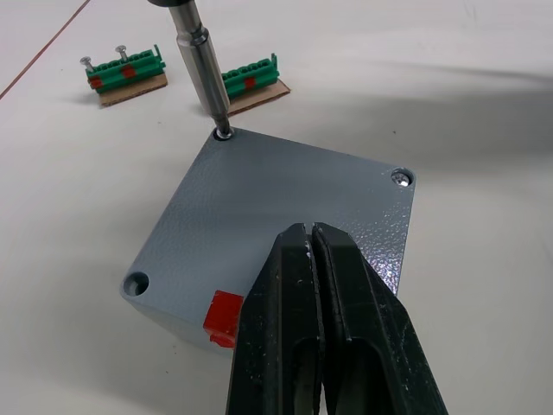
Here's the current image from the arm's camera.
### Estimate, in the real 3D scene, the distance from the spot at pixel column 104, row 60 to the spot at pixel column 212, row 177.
0.165 m.

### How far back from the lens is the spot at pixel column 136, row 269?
0.092 m.

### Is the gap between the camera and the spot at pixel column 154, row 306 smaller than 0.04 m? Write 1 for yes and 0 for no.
0

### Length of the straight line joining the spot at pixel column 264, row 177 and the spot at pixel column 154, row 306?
0.049 m.

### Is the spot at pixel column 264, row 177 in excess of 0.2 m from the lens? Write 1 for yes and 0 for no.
0

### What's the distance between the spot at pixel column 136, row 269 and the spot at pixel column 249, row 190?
0.039 m.

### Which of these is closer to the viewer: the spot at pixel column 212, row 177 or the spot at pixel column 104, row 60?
The spot at pixel column 212, row 177.

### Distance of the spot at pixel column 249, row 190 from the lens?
0.105 m.

